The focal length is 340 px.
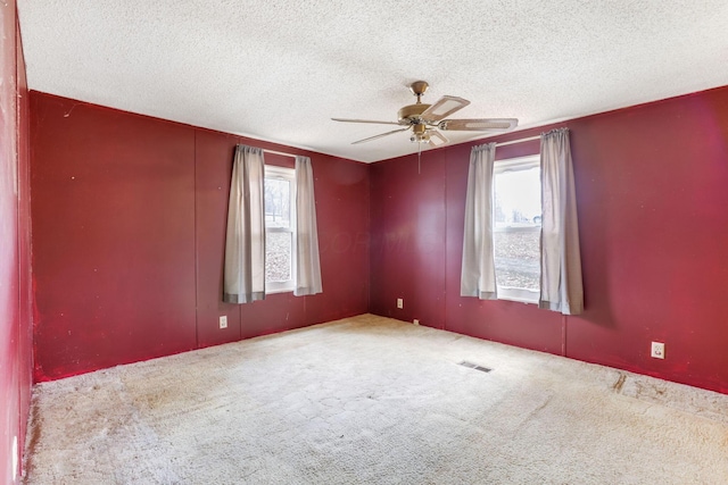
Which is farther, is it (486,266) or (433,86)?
(486,266)

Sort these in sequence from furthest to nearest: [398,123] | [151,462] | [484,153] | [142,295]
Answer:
[484,153] → [142,295] → [398,123] → [151,462]

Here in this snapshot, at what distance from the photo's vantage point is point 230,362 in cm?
318

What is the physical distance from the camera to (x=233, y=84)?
102 inches

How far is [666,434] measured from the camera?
2047 millimetres

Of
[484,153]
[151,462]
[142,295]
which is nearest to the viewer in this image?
[151,462]

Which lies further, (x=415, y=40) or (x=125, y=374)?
(x=125, y=374)

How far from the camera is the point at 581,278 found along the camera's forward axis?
318cm

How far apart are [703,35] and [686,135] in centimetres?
104

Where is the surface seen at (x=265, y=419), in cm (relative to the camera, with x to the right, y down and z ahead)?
(-63, 114, 221)

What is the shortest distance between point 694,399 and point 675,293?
79 centimetres

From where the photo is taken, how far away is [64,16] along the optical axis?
181cm

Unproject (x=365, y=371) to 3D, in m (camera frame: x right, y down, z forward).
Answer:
(0.01, 1.13, 2.99)

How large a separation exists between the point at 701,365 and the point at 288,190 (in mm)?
4269

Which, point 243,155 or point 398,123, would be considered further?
point 243,155

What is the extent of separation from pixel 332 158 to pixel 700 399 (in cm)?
435

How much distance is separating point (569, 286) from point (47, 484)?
377cm

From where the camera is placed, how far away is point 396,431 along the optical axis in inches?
82.0

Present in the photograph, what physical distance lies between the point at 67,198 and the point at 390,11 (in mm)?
2907

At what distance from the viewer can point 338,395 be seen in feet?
8.34

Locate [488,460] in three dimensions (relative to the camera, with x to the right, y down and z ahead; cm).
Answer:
(65, 114, 180)

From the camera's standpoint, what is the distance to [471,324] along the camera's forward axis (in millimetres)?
4062

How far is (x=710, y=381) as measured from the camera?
8.63 feet
